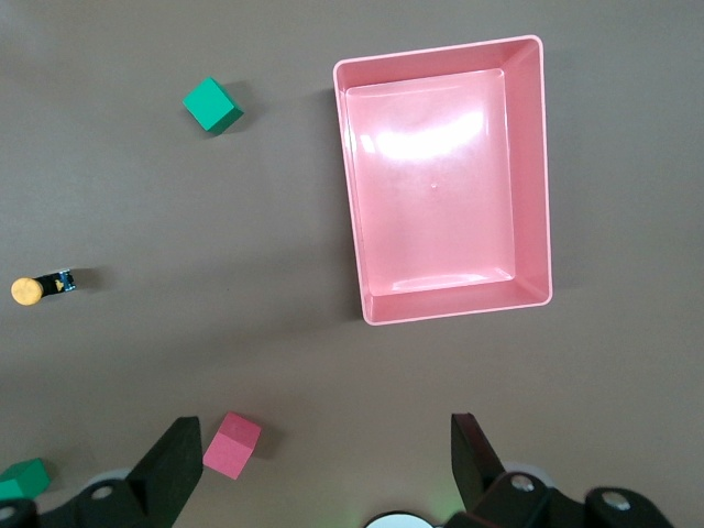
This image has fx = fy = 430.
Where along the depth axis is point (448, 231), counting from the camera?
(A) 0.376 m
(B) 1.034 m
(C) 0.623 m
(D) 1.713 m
C

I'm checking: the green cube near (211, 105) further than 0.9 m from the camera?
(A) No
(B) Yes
A

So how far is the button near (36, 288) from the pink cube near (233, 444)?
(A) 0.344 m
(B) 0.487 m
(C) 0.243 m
A

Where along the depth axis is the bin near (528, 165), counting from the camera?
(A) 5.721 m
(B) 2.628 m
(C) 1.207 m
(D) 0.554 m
D

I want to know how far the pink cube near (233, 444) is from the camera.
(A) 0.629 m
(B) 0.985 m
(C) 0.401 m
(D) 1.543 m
A

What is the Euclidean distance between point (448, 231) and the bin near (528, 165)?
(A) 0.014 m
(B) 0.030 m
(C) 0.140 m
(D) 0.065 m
C

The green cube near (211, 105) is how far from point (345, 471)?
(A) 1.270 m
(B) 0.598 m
B

